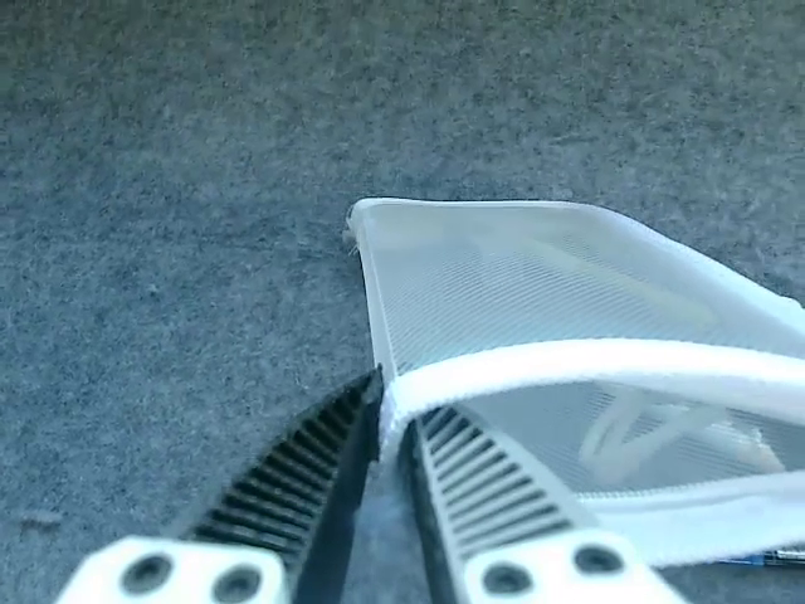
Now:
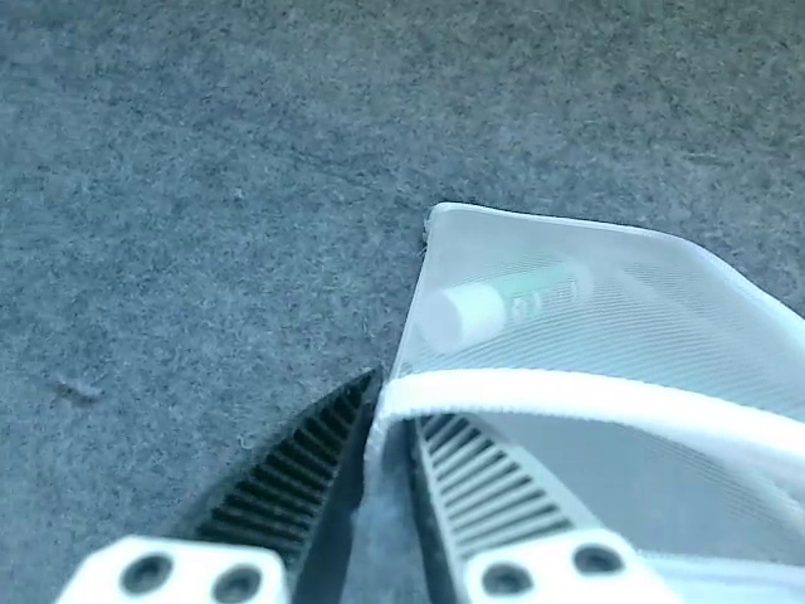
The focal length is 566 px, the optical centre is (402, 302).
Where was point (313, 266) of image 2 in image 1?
[237, 336]
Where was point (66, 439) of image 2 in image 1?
[39, 569]
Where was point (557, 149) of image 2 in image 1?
[435, 167]
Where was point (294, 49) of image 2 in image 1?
[176, 142]
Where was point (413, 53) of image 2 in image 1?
[284, 116]
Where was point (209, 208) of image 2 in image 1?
[128, 309]
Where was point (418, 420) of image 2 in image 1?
moved
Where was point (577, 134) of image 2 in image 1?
[450, 148]
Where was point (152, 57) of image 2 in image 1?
[47, 184]
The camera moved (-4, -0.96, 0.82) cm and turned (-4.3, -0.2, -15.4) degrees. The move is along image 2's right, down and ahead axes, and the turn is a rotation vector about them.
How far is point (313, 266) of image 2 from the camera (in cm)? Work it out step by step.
Match in image 1: (237, 336)
Lens distortion: small
With the camera's turn undone = (237, 336) rotated by (4.3, 0.2, 15.4) degrees = (241, 249)
Parallax in x = 241 − 313 = -72 px
Pixels from centre = 241 − 402 = -161 px
Depth = (focal length × move right − pixels from centre × move ahead) / parallax = (566 × (-4) − (-161) × 0.82) / (-72) = (-2264 − (-132.02)) / (-72) = -2131.98 / (-72) = 29.6 cm
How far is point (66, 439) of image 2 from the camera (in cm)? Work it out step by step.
Match in image 1: (39, 569)
Lens distortion: small
With the camera's turn undone = (39, 569) rotated by (4.3, 0.2, 15.4) degrees = (0, 417)
Parallax in x = 0 − 66 = -66 px
Pixels from centre = 0 − 402 = -402 px
Depth = (focal length × move right − pixels from centre × move ahead) / parallax = (566 × (-4) − (-402) × 0.82) / (-66) = (-2264 − (-329.64)) / (-66) = -1934.36 / (-66) = 29.3 cm
